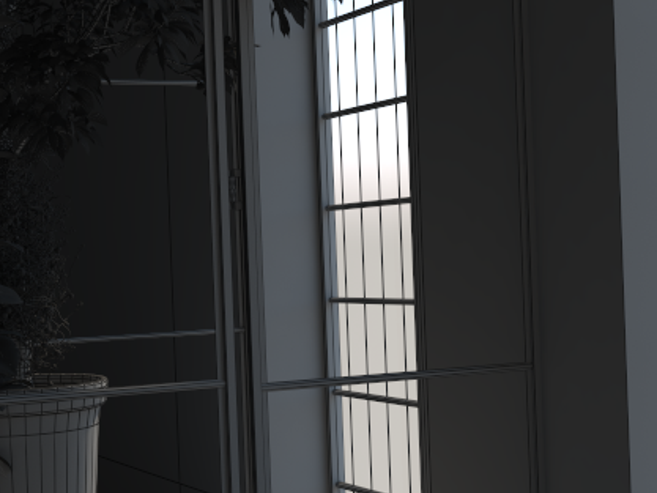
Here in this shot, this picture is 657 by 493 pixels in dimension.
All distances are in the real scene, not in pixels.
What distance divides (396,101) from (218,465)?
2037 millimetres

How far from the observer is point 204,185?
22.2 ft

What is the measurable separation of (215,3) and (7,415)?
4.50 feet

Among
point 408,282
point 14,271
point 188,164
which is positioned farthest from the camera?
point 188,164

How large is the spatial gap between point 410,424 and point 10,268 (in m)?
2.22

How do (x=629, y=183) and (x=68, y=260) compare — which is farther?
(x=68, y=260)

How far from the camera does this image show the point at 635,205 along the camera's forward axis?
12.6 feet

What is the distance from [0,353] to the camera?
12.5ft

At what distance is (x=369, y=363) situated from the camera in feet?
20.1

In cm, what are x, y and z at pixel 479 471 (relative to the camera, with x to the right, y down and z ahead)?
(47, 71, 441)

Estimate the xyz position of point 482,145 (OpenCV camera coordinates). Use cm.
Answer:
(47, -31, 435)

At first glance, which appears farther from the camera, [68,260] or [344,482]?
[68,260]

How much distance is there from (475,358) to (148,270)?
11.0 ft

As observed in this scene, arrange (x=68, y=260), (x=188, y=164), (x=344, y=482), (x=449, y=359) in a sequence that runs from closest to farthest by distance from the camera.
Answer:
(x=449, y=359), (x=344, y=482), (x=188, y=164), (x=68, y=260)

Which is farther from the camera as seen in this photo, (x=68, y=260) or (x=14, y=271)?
(x=68, y=260)

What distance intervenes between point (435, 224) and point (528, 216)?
0.53m

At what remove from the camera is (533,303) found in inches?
162

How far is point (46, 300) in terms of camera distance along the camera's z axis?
4334 millimetres

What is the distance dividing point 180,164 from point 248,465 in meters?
1.60

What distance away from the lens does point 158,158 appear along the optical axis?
727 cm

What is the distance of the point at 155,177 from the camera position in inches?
288

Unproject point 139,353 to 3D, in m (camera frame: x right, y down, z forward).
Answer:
(-1.04, 0.59, 7.60)

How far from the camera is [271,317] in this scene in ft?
20.7
